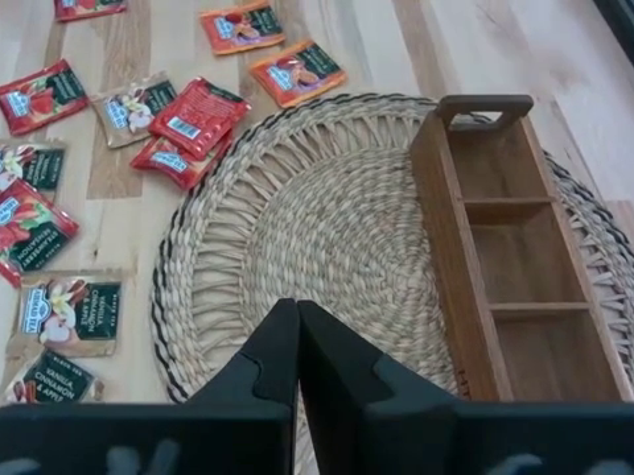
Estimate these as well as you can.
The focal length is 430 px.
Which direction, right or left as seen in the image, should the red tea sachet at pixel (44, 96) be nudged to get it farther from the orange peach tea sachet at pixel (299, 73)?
Left.
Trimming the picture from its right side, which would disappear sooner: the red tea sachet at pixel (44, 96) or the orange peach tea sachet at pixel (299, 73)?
The orange peach tea sachet.
